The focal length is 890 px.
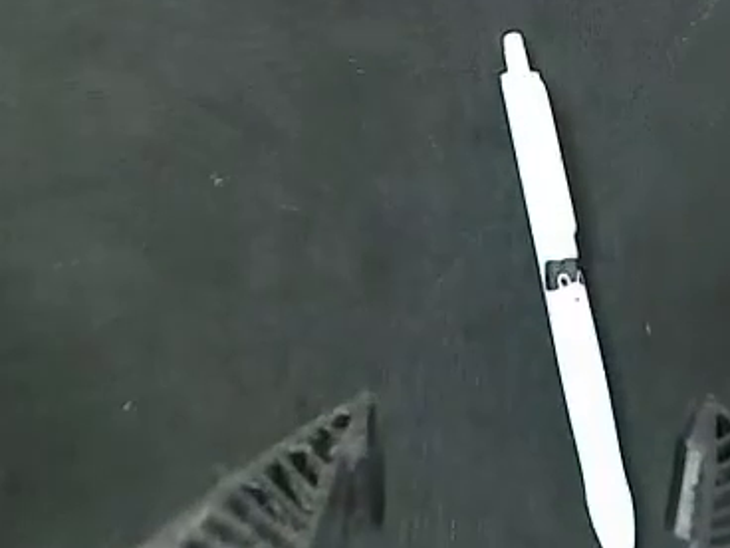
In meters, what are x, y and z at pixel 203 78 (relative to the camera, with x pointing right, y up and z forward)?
(-0.044, 0.054, 0.257)

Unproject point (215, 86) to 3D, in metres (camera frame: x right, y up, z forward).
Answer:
(-0.041, 0.052, 0.256)

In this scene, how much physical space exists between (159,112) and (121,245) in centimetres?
3.8

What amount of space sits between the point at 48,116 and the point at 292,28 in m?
0.071

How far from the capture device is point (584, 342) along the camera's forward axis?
0.742 feet

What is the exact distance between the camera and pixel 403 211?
24.4cm

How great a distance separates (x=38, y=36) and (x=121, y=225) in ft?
0.194

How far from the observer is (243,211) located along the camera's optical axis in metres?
0.249

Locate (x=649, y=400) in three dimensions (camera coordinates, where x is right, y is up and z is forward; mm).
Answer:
(75, -33, 228)

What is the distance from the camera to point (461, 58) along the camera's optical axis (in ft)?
0.821

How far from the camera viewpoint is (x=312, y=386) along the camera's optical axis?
239 millimetres

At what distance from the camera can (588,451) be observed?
22.1cm

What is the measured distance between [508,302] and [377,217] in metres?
0.043

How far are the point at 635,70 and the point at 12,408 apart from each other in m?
0.190

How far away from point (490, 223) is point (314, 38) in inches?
2.83

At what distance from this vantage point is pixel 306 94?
253 millimetres

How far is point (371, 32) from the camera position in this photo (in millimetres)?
254

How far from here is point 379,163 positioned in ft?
0.812
